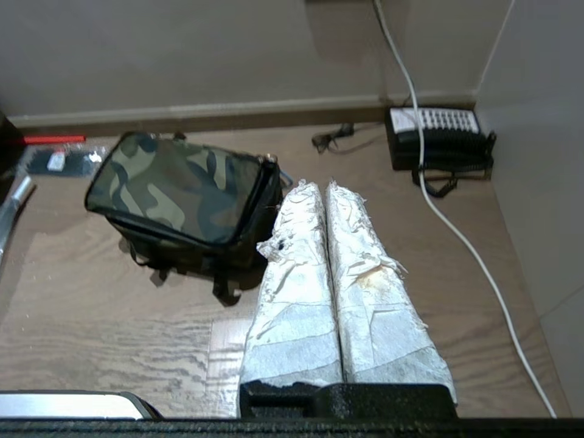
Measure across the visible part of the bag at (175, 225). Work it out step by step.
Real span ≈ 27.0 cm
Endpoints: (164, 271), (197, 145)
Span in pixels = √((197 − 164)² + (271 − 145)²) = 130 px
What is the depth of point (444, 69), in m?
0.869
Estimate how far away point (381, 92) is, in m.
0.926
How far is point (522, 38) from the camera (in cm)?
71.7
